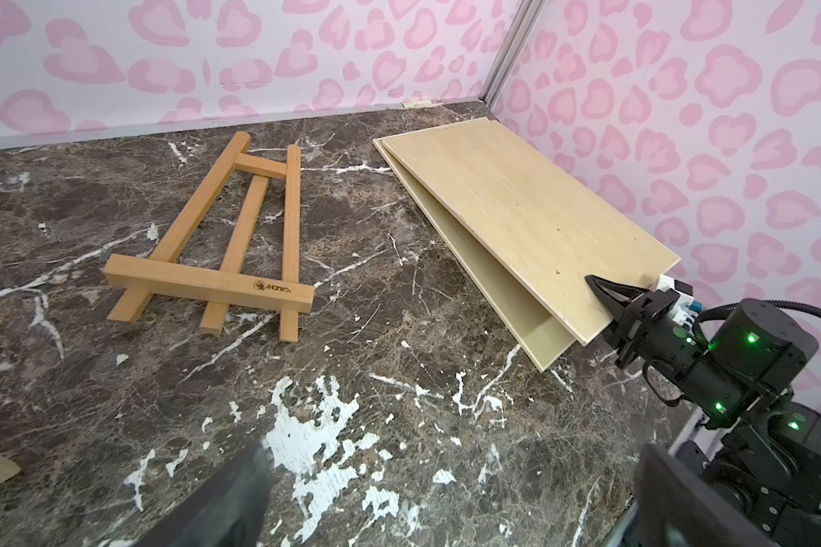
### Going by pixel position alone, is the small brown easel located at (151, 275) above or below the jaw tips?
above

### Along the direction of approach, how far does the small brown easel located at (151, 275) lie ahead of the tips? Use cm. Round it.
~26 centimetres

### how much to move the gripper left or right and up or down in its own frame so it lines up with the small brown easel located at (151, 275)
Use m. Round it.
0.29 metres left / 0.10 metres down

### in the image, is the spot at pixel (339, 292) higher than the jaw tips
yes

